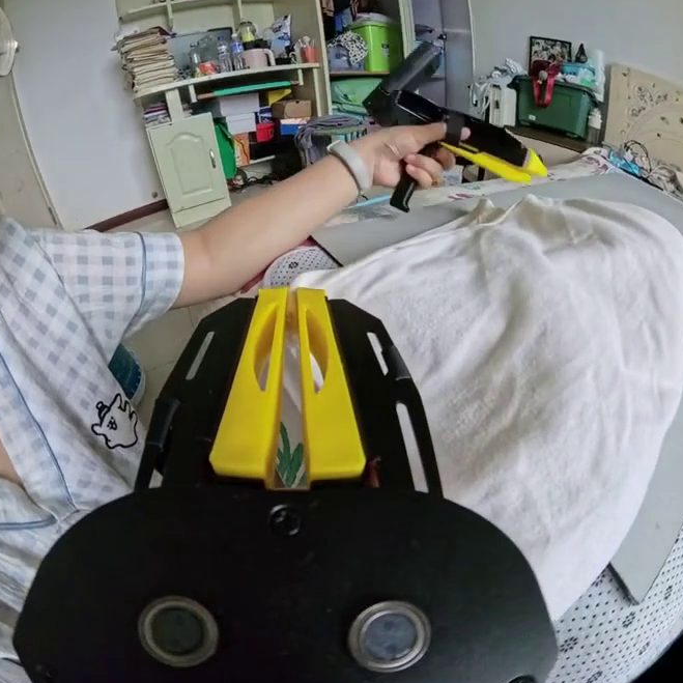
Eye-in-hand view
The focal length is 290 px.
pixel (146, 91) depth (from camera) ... 107.9 centimeters.
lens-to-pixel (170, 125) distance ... 128.9 centimeters.
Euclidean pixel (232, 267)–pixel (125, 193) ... 255.2 centimeters.
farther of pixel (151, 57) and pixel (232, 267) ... Pixel (151, 57).
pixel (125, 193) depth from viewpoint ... 182.7 centimeters.
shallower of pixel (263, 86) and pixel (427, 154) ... Pixel (427, 154).
